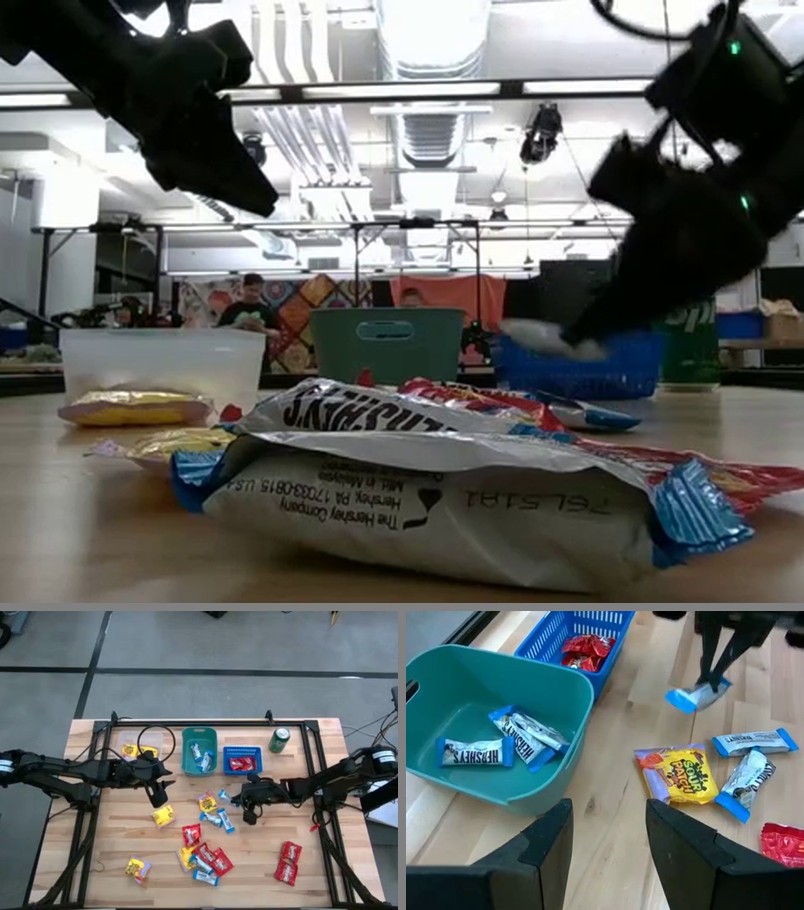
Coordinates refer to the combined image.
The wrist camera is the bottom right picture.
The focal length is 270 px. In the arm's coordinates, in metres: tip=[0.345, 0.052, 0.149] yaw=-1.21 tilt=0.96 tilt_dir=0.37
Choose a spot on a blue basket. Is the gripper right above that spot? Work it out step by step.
Blue basket: pixel (566, 635)
Spot straight below the gripper: (601, 884)
Gap right in the image: about -0.044 m
Gap up in the image: about 0.351 m
Image right, in the arm's axes = (cos(yaw), sin(yaw)) = (cos(-1.21), sin(-1.21)) = (0.353, -0.936)
Image up, in the arm's axes = (-sin(yaw), cos(yaw)) = (0.936, 0.353)
Move = gap right * image right + gap up * image up = -0.044 * (0.353, -0.936) + 0.351 * (0.936, 0.353) = (0.313, 0.165) m
Goal = tip + move = (0.345, 0.052) + (0.313, 0.165) = (0.658, 0.217) m
Length of the move = sqrt(0.313^2 + 0.165^2) = 0.354 m
Lined up (within 0.02 m)? 0.354 >= 0.02, so no
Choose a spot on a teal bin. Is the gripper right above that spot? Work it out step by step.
Teal bin: pixel (476, 727)
Spot straight below the gripper: (601, 884)
Gap right in the image: about -0.148 m
Gap up in the image: about 0.177 m
Image right, in the arm's axes = (cos(yaw), sin(yaw)) = (cos(-1.21), sin(-1.21)) = (0.353, -0.936)
Image up, in the arm's axes = (-sin(yaw), cos(yaw)) = (0.936, 0.353)
Move = gap right * image right + gap up * image up = -0.148 * (0.353, -0.936) + 0.177 * (0.936, 0.353) = (0.113, 0.201) m
Goal = tip + move = (0.345, 0.052) + (0.113, 0.201) = (0.458, 0.253) m
Length of the move = sqrt(0.113^2 + 0.201^2) = 0.231 m
Lined up (within 0.02 m)? 0.231 >= 0.02, so no
